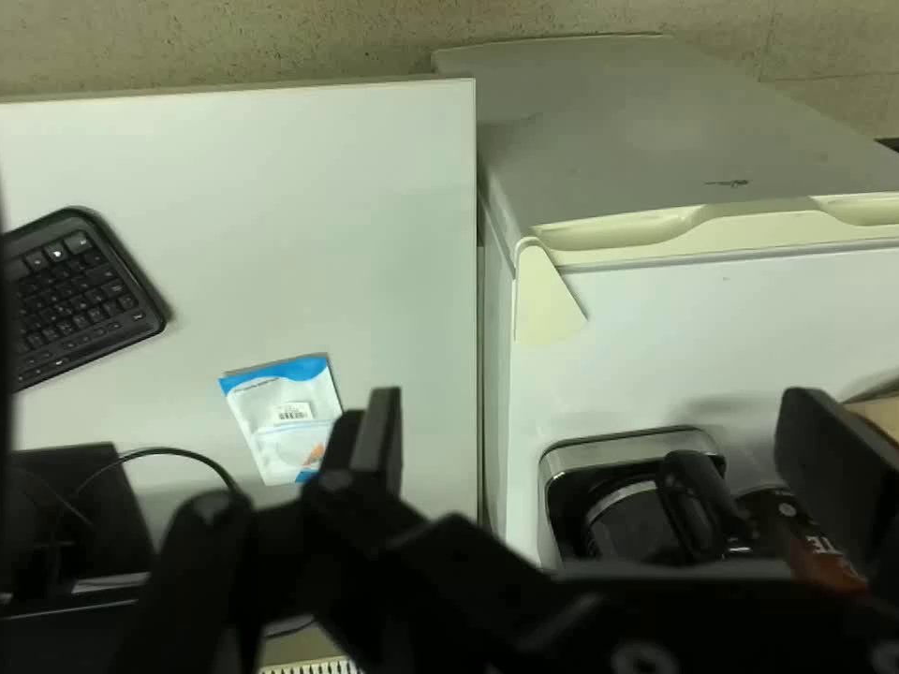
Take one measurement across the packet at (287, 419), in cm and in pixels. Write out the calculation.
Physical size ≈ 13.9 cm
Endpoints: (241, 433), (341, 405)
Size in the image = √((341 − 241)² + (433 − 405)²) = 104 px
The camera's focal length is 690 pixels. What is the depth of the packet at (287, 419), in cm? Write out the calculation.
Depth = focal length × physical size / size in the image = 690 × 13.9 / 104 = 92.2 cm
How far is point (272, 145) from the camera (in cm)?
69.8
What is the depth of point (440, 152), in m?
0.73
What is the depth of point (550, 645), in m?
0.07
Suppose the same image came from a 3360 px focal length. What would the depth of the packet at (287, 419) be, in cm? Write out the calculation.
Depth = focal length × physical size / size in the image = 3360 × 13.9 / 104 = 449.1 cm
